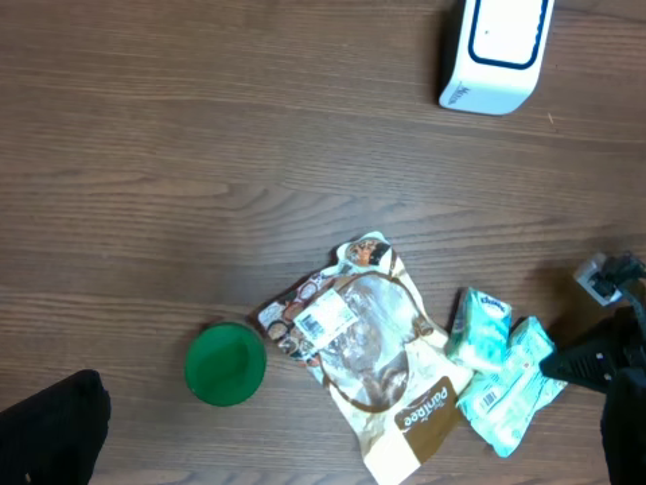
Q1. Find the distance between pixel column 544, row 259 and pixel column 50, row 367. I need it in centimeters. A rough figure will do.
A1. ~52 centimeters

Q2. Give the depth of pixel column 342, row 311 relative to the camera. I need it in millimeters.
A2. ~420 millimeters

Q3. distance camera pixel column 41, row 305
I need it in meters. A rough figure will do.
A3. ~0.42 meters

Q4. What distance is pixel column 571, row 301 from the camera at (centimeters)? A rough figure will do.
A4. ~48 centimeters

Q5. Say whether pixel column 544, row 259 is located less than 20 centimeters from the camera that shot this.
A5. no

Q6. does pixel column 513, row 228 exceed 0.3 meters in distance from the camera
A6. yes

